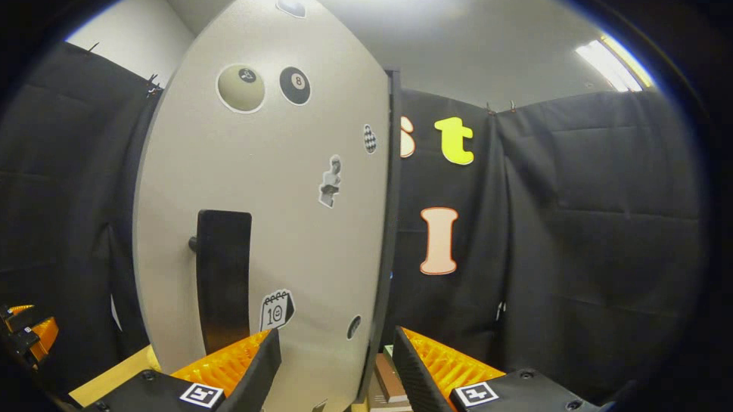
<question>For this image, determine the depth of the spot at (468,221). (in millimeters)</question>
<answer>About 978 mm from the camera.</answer>
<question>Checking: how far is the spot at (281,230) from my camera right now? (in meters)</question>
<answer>The camera is 0.197 m from the spot at (281,230).</answer>
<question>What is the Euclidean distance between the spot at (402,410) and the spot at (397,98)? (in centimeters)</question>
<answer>I get 81.7 cm.</answer>
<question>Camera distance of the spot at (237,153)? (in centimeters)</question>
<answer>About 15.5 cm from the camera.</answer>
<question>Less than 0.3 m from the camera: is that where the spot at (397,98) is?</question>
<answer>Nope</answer>
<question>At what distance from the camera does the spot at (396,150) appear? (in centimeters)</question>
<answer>The camera is 40.1 cm from the spot at (396,150).</answer>
